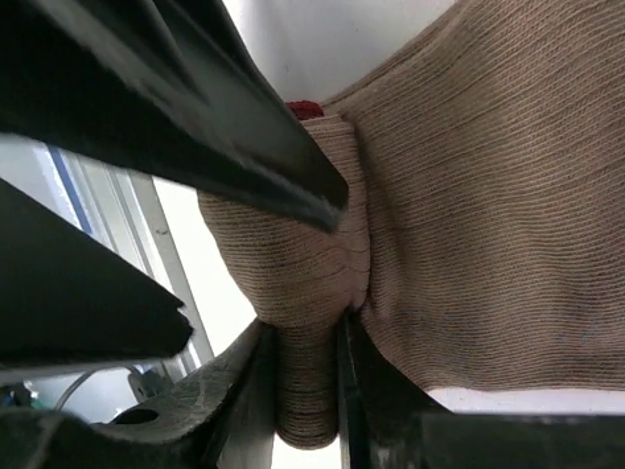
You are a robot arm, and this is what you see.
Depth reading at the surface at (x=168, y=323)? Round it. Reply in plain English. It's 4 inches away.
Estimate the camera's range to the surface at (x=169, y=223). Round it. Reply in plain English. Close to 8 inches.
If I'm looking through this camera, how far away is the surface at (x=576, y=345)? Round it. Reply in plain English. 4 inches.
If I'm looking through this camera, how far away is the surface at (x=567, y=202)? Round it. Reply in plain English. 4 inches or so.
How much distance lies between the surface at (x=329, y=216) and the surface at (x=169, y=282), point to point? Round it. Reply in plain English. Somewhere around 7 inches.
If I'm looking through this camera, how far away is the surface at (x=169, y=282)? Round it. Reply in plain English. Around 9 inches.
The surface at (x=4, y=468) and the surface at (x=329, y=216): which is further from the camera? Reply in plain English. It's the surface at (x=329, y=216).
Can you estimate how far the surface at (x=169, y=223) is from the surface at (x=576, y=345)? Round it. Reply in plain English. Looks like 6 inches.
